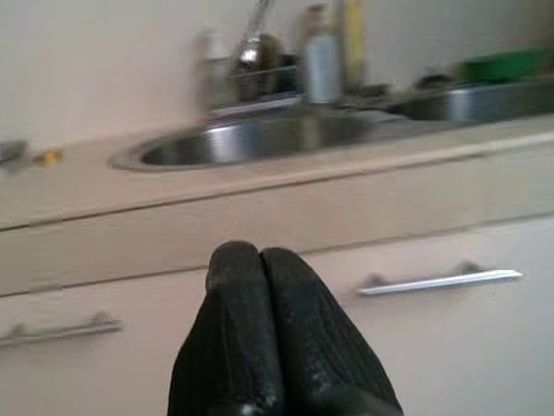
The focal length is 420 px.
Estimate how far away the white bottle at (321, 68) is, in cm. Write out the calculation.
Real size ≈ 18.4 cm
Opposite edges: (321, 4), (321, 103)
Apparent size = 103 − 4 = 99 px
Distance = focal length × real size / apparent size = 420 × 18.4 / 99 = 78.1 cm
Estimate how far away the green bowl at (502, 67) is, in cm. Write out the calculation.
Real size ≈ 14.9 cm
Opposite edges: (463, 74), (541, 62)
Apparent size = √((541 − 463)² + (74 − 62)²) = 79 px
Distance = focal length × real size / apparent size = 420 × 14.9 / 79 = 79.2 cm
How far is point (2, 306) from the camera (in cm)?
41.2
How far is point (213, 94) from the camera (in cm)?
83.8
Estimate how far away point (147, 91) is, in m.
0.870
